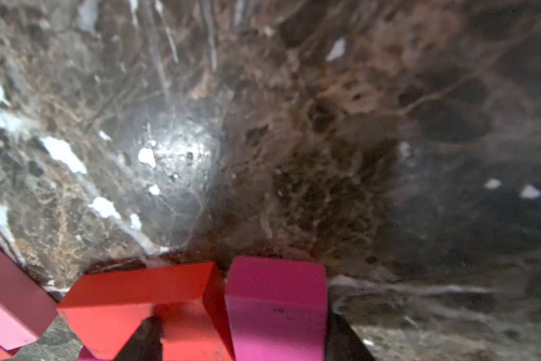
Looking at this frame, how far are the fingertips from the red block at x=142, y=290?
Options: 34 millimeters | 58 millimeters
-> 34 millimeters
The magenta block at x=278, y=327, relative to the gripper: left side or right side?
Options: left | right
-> right
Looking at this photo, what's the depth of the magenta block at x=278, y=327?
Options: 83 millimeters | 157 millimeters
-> 83 millimeters
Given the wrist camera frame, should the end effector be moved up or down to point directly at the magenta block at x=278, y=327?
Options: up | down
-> up
